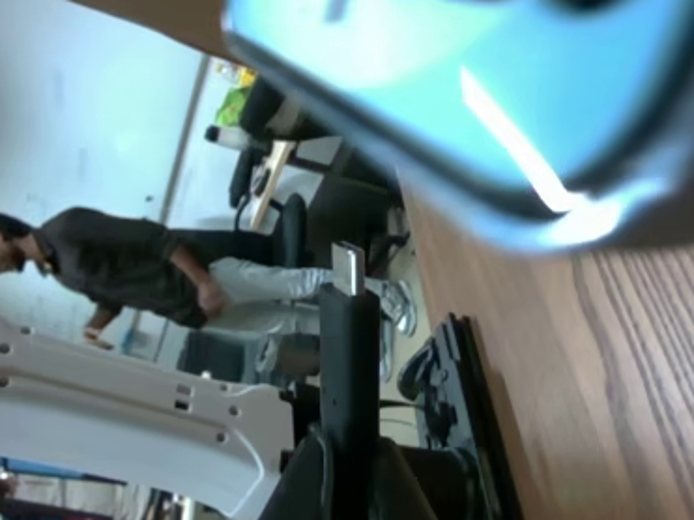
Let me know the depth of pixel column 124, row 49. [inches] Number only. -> 92.0
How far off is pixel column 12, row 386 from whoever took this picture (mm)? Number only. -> 285
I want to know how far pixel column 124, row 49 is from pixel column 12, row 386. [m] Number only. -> 2.343
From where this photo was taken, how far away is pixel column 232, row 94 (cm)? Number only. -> 233.7
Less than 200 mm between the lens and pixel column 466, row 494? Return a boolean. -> false
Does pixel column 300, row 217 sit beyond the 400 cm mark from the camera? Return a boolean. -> false
